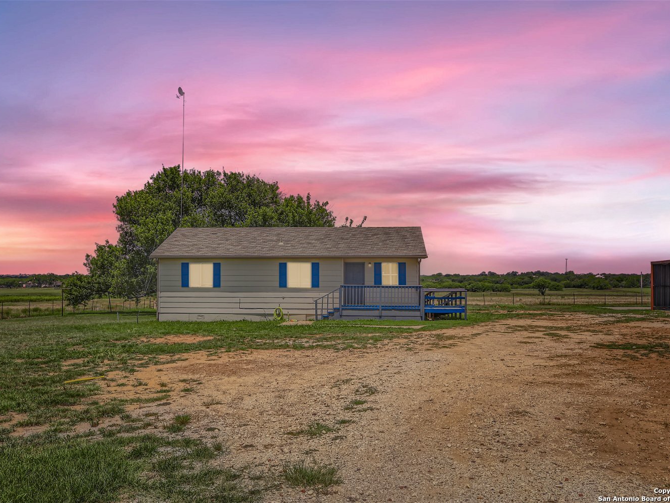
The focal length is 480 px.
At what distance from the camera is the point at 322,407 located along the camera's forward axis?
23.0 feet

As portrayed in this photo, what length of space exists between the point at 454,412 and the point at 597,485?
2.34m

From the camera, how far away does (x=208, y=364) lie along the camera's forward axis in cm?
1082

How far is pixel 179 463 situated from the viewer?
4.98 m

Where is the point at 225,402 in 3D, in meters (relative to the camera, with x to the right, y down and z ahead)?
(-1.70, 2.35, 7.44)

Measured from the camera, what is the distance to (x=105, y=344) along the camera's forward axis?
47.1ft

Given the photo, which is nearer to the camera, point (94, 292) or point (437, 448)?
point (437, 448)

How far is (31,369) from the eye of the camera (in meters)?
10.5

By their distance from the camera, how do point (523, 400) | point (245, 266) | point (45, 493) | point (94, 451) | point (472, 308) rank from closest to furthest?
1. point (45, 493)
2. point (94, 451)
3. point (523, 400)
4. point (245, 266)
5. point (472, 308)

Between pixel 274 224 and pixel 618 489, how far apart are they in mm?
32683

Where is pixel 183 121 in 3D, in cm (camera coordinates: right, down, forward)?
(-878, -753, 2776)

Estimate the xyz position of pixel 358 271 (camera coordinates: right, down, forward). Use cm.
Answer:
(108, 96, 2257)

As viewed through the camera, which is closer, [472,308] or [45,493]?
[45,493]

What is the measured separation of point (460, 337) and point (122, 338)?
36.2ft

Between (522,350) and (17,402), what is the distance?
35.1ft

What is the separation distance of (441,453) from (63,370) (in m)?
8.81

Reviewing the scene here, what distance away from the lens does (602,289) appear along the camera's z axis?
7417cm

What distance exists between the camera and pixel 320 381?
28.8 ft

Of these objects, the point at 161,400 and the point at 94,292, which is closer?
the point at 161,400

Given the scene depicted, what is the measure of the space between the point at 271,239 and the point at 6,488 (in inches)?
783

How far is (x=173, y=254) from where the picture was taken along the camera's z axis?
73.5 feet

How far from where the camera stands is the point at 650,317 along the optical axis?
2275cm

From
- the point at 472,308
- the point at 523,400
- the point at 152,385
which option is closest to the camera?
the point at 523,400
